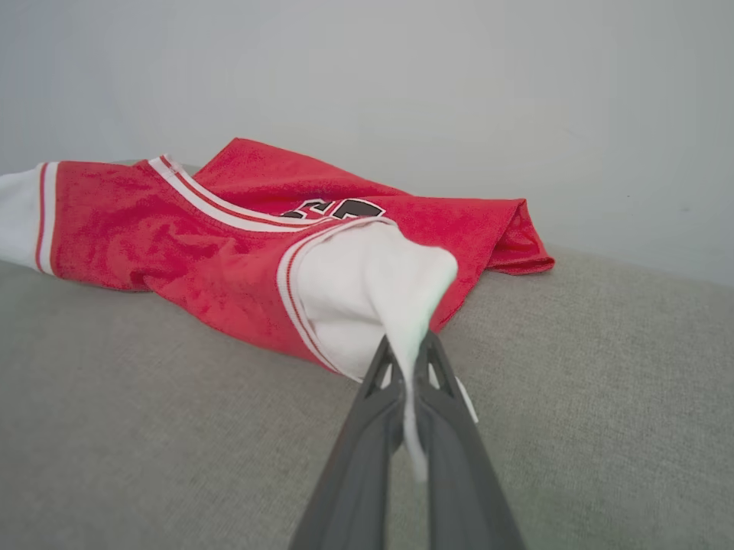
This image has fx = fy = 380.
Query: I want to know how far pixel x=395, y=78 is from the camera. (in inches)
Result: The estimated depth of pixel x=395, y=78 from the camera is 19.6 in.
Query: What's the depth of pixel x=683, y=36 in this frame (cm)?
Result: In camera coordinates, pixel x=683, y=36 has a depth of 31.1 cm.
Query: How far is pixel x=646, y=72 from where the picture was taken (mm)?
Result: Pixel x=646, y=72 has a depth from the camera of 345 mm.
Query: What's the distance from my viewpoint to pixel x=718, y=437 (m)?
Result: Measured from the camera, pixel x=718, y=437 is 0.176 m away.
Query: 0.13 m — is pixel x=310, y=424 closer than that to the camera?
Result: No.
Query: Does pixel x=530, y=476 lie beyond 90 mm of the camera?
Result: Yes.
